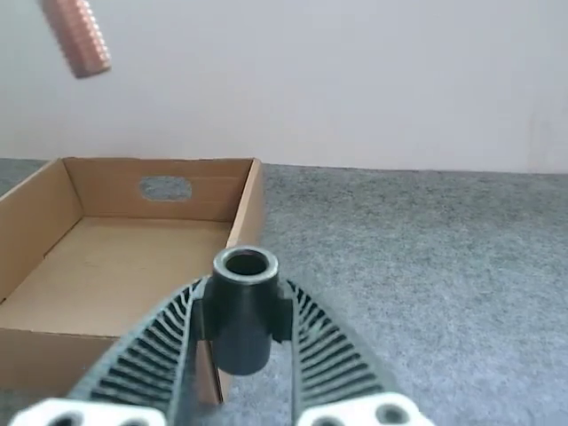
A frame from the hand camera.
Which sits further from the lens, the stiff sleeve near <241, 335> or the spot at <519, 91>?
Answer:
the spot at <519, 91>
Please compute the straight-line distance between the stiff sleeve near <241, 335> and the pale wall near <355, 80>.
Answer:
~33.6 centimetres
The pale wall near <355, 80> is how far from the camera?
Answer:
~39.6 centimetres
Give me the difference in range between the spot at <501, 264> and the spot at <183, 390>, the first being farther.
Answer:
~23.4 centimetres
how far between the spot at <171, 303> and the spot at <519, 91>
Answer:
~40.0 centimetres
